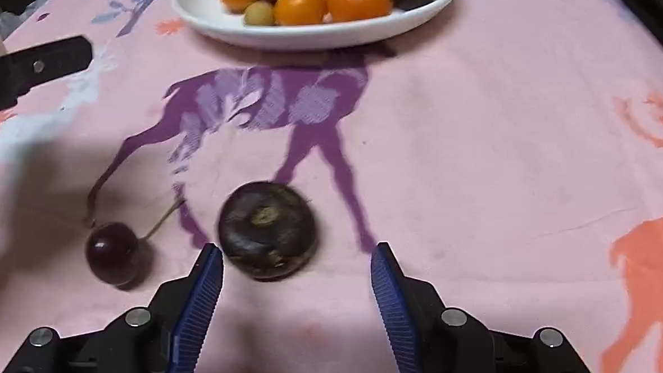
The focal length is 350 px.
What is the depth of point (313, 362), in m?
0.115
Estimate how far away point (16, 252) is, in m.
0.163
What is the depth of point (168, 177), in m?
0.186
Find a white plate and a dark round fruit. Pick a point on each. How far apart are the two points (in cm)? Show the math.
White plate: pixel (195, 2), depth ~ 28.3 cm
Dark round fruit: pixel (267, 226), depth ~ 13.7 cm
Offset across the image ~ 19.1 cm
Depth offset = 28.3 - 13.7 = 14.6 cm
Total distance = sqrt(offset across the image**2 + depth offset**2) = sqrt(19.1**2 + 14.6**2) = 24.0 cm
